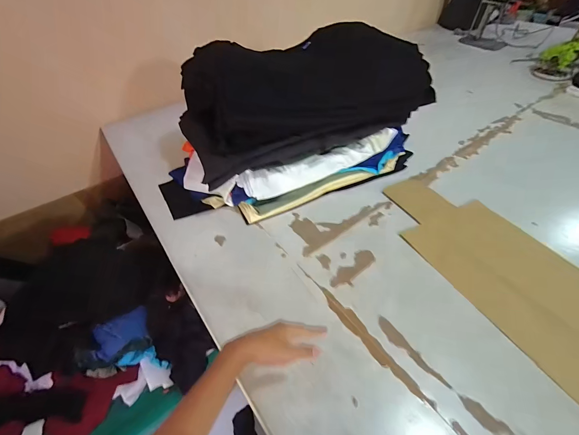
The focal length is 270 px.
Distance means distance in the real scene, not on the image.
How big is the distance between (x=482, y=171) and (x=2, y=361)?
1.413 m

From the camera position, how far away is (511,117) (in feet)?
3.446

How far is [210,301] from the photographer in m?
0.543

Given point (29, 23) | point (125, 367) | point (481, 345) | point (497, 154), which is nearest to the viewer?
point (481, 345)

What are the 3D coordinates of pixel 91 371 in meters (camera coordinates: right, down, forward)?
(-0.528, 0.408, 0.714)

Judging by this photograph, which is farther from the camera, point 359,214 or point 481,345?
point 359,214

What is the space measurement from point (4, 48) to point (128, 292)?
124.2 centimetres

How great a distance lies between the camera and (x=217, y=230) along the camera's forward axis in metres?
0.671

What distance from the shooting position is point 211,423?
11.79 inches

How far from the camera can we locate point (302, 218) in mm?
702

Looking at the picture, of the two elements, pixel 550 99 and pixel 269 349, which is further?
pixel 550 99

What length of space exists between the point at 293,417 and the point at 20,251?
4.310 ft

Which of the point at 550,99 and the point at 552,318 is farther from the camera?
the point at 550,99

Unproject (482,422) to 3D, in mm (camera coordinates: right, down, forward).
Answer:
(290, 308, 403)

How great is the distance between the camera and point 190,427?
29.1cm

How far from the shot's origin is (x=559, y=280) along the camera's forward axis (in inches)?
22.86

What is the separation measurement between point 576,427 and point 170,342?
2.872ft

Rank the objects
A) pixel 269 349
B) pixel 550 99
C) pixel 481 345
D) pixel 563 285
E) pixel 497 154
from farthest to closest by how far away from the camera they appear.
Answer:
pixel 550 99 → pixel 497 154 → pixel 563 285 → pixel 481 345 → pixel 269 349

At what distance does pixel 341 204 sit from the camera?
758 millimetres

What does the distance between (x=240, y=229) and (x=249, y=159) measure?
0.177m

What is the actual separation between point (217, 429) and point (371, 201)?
675mm

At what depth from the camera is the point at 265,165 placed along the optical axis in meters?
0.656

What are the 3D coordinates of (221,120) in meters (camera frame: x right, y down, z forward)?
(-0.146, -0.209, 0.576)
